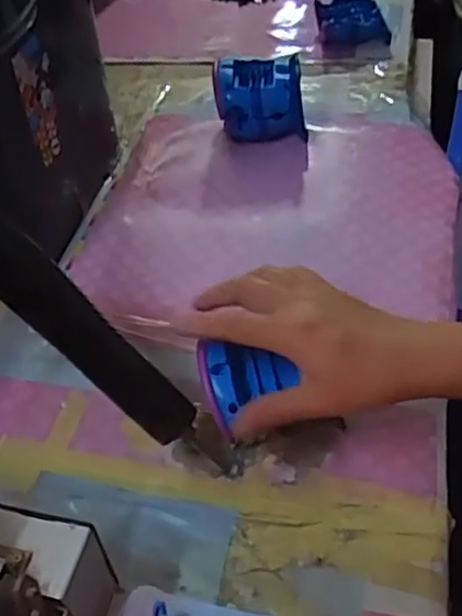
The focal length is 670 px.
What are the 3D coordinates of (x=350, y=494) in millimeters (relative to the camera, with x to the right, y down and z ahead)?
(77, 122, 420)

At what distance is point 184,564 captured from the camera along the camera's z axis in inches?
15.35

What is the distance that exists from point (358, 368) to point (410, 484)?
4.19 inches

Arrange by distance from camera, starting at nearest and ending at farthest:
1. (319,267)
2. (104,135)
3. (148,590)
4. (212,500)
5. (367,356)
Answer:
(148,590) → (367,356) → (212,500) → (319,267) → (104,135)

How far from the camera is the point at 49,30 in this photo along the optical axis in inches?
25.10

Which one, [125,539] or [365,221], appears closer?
[125,539]

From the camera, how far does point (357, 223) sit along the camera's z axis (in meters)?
0.584

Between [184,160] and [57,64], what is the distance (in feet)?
0.493

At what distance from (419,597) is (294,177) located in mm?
393

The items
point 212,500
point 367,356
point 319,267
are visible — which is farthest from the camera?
point 319,267

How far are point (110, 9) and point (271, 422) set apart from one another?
787mm

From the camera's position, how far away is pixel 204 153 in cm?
68.2

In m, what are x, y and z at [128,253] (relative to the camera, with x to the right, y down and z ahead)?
(-0.088, -0.045, 0.576)

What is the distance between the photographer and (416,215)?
589 mm

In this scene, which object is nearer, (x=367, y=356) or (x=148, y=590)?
(x=148, y=590)

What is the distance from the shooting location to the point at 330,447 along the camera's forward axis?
44.5 cm

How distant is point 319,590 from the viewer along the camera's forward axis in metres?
0.377

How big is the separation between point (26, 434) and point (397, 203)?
0.368 meters

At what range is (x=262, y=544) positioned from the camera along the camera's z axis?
0.398 m

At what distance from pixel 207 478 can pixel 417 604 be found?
0.152 m

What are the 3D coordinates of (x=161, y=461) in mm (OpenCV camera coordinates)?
(-47, 105, 443)

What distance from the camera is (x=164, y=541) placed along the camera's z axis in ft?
1.316

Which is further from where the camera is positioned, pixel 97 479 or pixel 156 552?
pixel 97 479
